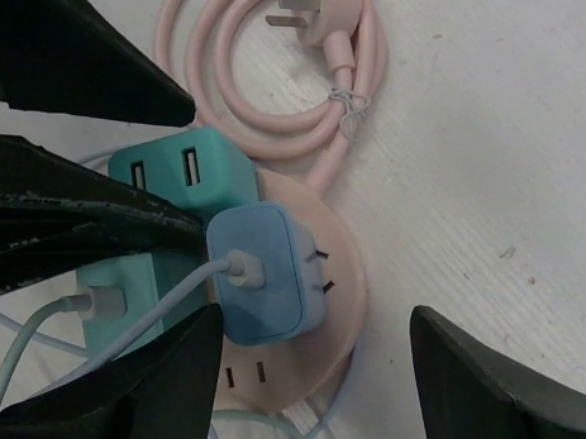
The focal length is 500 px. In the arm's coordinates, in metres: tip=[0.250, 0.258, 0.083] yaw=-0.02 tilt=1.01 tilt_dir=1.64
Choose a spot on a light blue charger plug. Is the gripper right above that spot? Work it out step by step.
Light blue charger plug: pixel (275, 313)
Spot straight below the gripper: (317, 318)
Gap right in the image: about -0.012 m
Gap up in the image: about 0.002 m
Image right, in the arm's axes = (cos(yaw), sin(yaw)) = (cos(-0.02), sin(-0.02)) = (1.000, -0.020)
Image up, in the arm's axes = (-sin(yaw), cos(yaw)) = (0.020, 1.000)
Move = gap right * image right + gap up * image up = -0.012 * (1.000, -0.020) + 0.002 * (0.020, 1.000) = (-0.012, 0.002) m
Goal = tip + move = (0.250, 0.258) + (-0.012, 0.002) = (0.238, 0.260) m
Length of the move = sqrt((-0.012)^2 + 0.002^2) = 0.012 m
Lined up (within 0.02 m)? 0.012 < 0.02, so yes
